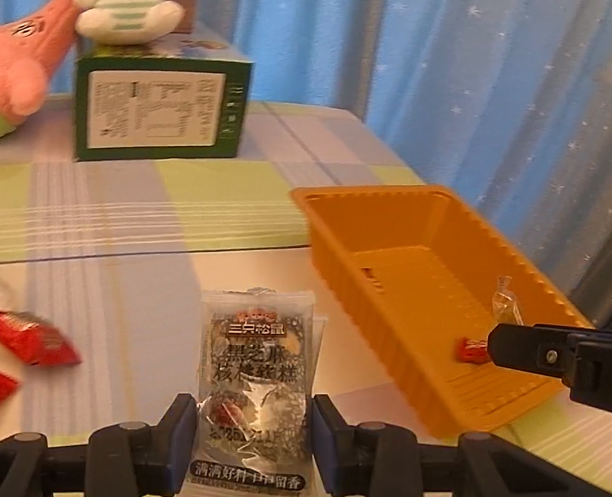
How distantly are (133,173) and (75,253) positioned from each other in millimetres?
151

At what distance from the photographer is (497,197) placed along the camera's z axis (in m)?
1.12

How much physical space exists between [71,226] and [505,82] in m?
0.87

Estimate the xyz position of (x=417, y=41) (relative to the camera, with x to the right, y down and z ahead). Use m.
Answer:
(0.226, -0.409, 0.876)

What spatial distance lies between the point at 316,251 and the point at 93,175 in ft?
0.85

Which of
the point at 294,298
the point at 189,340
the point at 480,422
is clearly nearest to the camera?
the point at 294,298

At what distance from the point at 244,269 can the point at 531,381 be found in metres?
0.29

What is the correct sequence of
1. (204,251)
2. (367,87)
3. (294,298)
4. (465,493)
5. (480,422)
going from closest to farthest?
1. (465,493)
2. (294,298)
3. (480,422)
4. (204,251)
5. (367,87)

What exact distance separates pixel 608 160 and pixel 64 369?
1.20m

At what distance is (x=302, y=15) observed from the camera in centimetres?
84.2

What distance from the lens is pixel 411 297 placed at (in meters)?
0.47

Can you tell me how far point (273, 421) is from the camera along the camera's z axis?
5.44 inches

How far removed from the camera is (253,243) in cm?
46.8

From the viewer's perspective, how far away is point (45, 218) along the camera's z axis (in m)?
0.41

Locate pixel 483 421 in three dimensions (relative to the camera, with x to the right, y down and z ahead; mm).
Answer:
(114, 105, 275)

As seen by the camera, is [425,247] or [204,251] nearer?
[204,251]

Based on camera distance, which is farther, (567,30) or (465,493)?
(567,30)

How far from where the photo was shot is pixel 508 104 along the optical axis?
0.95m

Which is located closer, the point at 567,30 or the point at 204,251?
the point at 204,251

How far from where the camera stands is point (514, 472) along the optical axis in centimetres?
8.0

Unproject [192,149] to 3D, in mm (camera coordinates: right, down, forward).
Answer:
(-135, -121, 564)

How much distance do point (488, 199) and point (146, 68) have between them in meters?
0.90

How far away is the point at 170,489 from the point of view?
0.09 meters
